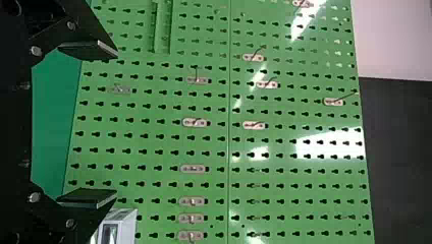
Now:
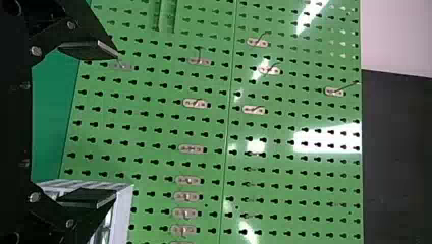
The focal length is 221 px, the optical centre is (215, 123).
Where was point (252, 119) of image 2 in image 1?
[252, 135]
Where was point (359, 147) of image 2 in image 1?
[363, 156]
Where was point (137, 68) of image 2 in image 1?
[134, 91]
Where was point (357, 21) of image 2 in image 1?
[350, 30]
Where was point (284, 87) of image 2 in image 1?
[283, 101]
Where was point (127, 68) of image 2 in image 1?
[125, 91]
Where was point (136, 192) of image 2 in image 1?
[139, 217]
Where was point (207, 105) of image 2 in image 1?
[206, 123]
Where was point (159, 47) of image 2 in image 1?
[156, 68]
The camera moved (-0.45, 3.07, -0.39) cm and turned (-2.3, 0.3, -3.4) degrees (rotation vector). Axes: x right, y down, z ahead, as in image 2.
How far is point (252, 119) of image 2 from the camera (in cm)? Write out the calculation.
In image 1: (252, 135)
Lens distortion: small
Corrected for the turn = (252, 135) rotated by (2.3, -0.3, 3.4) degrees = (250, 128)
Parallax in y = 128 - 119 = 9 px, too small to triangulate
Estimated depth ≈ 75.3 cm
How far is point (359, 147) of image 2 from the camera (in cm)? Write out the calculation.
In image 1: (363, 156)
Lens distortion: small
Corrected for the turn = (363, 156) rotated by (2.3, -0.3, 3.4) degrees = (359, 155)
Parallax in y = 155 - 147 = 8 px, too small to triangulate
Estimated depth ≈ 79.0 cm
